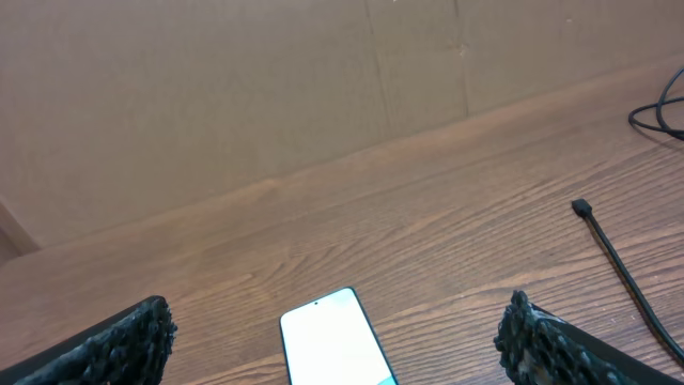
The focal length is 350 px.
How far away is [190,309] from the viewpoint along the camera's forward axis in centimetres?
38.1

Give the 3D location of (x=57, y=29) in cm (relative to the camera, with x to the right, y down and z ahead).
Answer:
(-40.9, -23.5, 49.3)

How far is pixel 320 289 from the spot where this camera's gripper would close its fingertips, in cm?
27.0

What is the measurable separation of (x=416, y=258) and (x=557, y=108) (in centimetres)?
40.7

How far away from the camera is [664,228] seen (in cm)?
30.7

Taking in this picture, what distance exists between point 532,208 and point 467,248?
0.306 ft

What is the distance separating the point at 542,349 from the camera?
81 mm

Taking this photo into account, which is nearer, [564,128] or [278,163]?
[564,128]

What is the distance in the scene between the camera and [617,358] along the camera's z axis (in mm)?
63

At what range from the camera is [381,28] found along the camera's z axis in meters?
0.557

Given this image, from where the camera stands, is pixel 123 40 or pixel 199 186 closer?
pixel 123 40

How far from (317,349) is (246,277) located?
0.153m

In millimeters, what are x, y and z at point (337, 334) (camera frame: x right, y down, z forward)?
(-4, 119, 293)

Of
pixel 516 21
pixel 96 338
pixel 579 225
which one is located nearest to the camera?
pixel 96 338

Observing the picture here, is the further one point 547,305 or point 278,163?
point 278,163

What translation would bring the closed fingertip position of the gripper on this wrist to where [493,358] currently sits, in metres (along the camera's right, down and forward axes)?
(0.110, 0.086, 0.153)

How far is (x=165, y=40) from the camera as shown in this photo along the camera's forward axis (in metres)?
0.518

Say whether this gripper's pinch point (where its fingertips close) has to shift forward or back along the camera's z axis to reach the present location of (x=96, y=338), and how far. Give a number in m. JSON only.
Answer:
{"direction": "back", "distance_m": 0.027}

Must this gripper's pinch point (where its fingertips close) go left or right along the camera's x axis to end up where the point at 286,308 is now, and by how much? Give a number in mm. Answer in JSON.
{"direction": "left", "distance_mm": 54}

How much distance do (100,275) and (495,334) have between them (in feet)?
1.716

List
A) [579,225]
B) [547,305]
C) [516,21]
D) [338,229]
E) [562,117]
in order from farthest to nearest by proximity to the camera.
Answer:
[516,21] > [562,117] > [338,229] > [579,225] > [547,305]

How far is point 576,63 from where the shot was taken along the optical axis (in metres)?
0.630

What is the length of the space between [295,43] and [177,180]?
310mm

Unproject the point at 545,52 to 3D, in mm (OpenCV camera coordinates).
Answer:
(362, -250, 613)

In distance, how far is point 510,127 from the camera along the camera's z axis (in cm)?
55.3

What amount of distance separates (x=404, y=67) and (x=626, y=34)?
41.7 cm

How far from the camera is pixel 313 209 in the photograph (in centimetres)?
50.0
